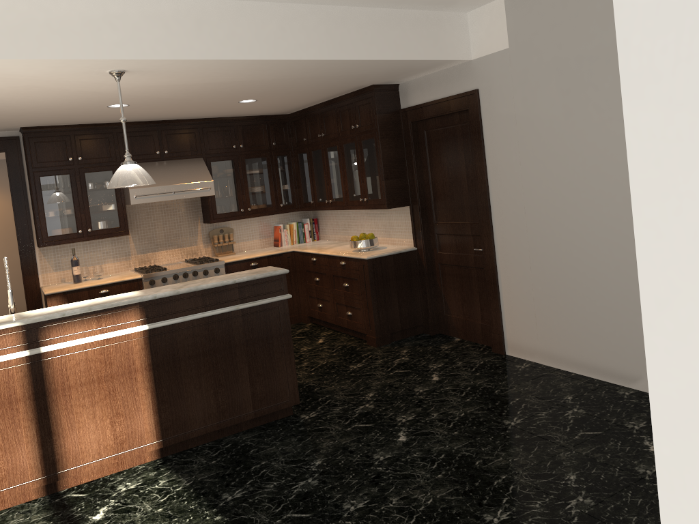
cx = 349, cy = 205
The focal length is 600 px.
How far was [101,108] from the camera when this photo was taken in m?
5.54

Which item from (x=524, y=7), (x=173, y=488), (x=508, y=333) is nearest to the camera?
(x=173, y=488)

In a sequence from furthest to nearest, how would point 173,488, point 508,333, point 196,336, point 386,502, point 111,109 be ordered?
point 111,109, point 508,333, point 196,336, point 173,488, point 386,502

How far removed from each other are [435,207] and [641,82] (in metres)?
5.59

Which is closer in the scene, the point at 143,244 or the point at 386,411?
the point at 386,411

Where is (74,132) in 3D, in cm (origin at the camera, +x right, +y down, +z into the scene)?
(-294, -78, 644)

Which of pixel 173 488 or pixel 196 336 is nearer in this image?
pixel 173 488

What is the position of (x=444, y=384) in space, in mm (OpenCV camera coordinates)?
(743, 1411, 4739)

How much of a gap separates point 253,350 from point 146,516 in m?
1.26

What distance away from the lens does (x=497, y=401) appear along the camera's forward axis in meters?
4.28

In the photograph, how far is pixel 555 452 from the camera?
347 centimetres

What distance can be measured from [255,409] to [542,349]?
2352mm

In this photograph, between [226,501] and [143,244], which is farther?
[143,244]

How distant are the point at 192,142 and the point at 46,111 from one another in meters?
1.91

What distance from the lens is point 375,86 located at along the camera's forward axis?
6.02m

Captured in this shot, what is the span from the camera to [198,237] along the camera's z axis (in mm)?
7403

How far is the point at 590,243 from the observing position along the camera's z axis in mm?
4400

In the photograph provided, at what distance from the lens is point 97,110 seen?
222 inches

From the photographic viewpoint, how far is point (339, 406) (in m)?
4.52

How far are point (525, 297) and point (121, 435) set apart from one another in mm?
3223

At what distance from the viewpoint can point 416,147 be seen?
20.0 feet

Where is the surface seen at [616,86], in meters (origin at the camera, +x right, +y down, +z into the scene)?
(1.80, -0.80, 4.07)

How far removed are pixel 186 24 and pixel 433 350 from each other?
11.7ft
